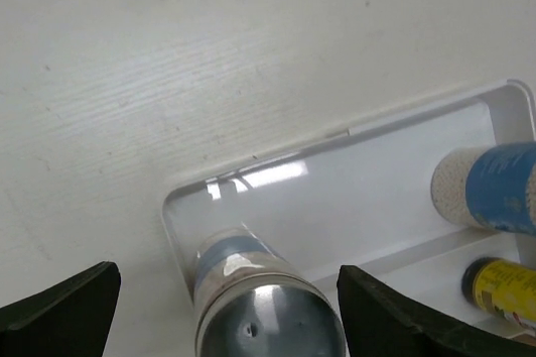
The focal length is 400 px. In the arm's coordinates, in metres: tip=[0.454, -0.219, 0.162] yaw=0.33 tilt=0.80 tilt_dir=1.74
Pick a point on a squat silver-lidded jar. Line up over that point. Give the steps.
Squat silver-lidded jar: at (271, 345)
Where the gripper would land: (203, 233)
Error right in the image: about 0.015 m
Error up in the image: about -0.024 m
Image right, in the arm's axes = (cos(yaw), sin(yaw)) = (cos(0.33), sin(0.33)) = (0.946, 0.324)
Image up, in the arm's axes = (-sin(yaw), cos(yaw)) = (-0.324, 0.946)
Move = error right * image right + error up * image up = 0.015 * (0.946, 0.324) + (-0.024) * (-0.324, 0.946) = (0.022, -0.018) m
New position = tip + move = (0.454, -0.219) + (0.022, -0.018) = (0.476, -0.237) m
Length of the move = sqrt(0.022^2 + (-0.018)^2) = 0.028 m
Already lined up (within 0.02 m)? 0.028 >= 0.02, so no
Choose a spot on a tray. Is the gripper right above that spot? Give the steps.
Tray: at (331, 204)
Where the gripper would land: (203, 233)
Error right in the image: about 0.097 m
Error up in the image: about 0.021 m
Image right, in the arm's axes = (cos(yaw), sin(yaw)) = (cos(0.33), sin(0.33)) = (0.946, 0.324)
Image up, in the arm's axes = (-sin(yaw), cos(yaw)) = (-0.324, 0.946)
Move = error right * image right + error up * image up = 0.097 * (0.946, 0.324) + 0.021 * (-0.324, 0.946) = (0.085, 0.051) m
New position = tip + move = (0.454, -0.219) + (0.085, 0.051) = (0.539, -0.168) m
Length of the move = sqrt(0.085^2 + 0.051^2) = 0.099 m
Lined up (within 0.02 m)? 0.099 >= 0.02, so no
